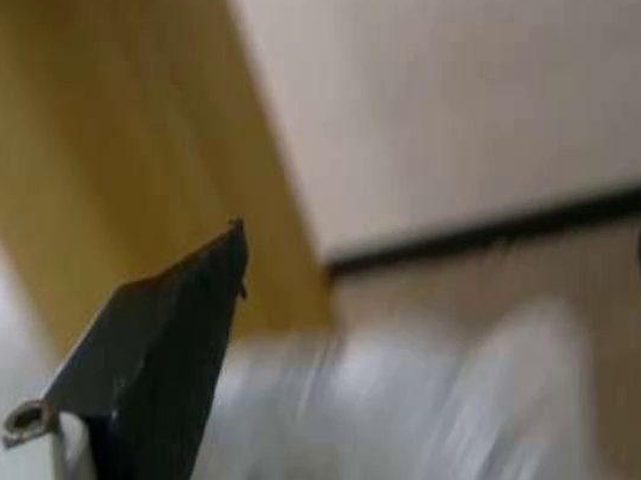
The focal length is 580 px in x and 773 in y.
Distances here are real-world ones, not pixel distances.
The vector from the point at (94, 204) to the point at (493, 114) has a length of 69.4 centimetres.
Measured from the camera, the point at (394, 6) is 101.5 centimetres away.
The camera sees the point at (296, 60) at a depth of 113.9 centimetres.
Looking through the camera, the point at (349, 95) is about 112.4 centimetres away.
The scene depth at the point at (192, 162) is 70.2 centimetres.
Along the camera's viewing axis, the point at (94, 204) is 58.4 centimetres out.
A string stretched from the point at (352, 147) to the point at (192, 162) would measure 51.6 centimetres.
